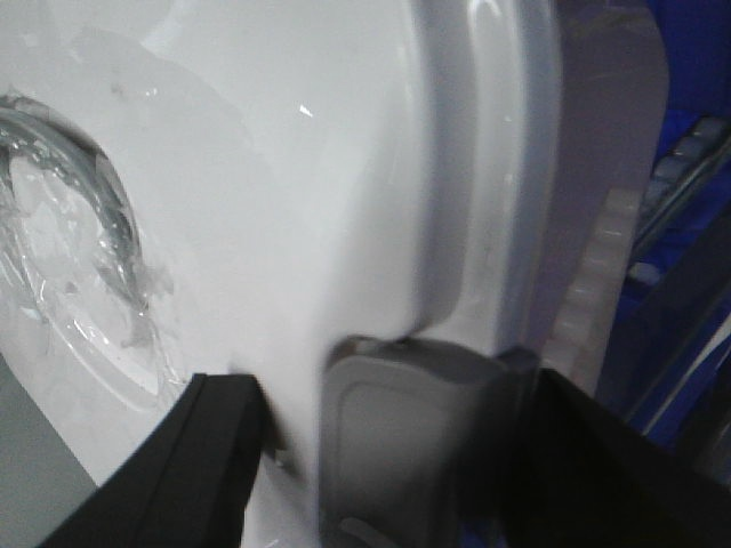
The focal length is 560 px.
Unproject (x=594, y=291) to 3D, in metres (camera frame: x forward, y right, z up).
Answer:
(0.130, 0.052, -0.008)

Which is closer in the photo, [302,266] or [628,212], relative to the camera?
[302,266]

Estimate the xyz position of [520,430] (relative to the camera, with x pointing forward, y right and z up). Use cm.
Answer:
(8.8, 2.4, -2.7)

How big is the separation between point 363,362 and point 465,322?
0.016 m

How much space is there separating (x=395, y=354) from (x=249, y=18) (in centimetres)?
5.2

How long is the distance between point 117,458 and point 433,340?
0.182 metres

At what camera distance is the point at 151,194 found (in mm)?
120

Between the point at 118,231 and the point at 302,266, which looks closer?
the point at 302,266

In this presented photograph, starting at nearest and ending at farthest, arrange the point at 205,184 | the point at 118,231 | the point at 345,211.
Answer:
the point at 345,211 → the point at 205,184 → the point at 118,231

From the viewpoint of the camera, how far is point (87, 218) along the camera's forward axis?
138mm

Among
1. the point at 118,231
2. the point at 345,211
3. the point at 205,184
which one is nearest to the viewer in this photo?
the point at 345,211

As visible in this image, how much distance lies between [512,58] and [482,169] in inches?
0.54

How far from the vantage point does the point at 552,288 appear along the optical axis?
0.107m

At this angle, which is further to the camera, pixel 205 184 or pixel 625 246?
pixel 625 246

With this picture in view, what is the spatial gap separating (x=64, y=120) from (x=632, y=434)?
0.440 feet

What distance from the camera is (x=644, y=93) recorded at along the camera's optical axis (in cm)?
13.0

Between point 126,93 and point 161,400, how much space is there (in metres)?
0.090

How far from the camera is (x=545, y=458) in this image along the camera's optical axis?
0.088m

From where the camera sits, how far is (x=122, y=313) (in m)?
0.148

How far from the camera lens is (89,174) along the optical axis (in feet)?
0.432

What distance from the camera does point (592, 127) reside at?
0.119 meters

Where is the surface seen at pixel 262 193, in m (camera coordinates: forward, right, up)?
(0.091, -0.017, 0.010)

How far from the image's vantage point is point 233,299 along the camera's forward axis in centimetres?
10.9
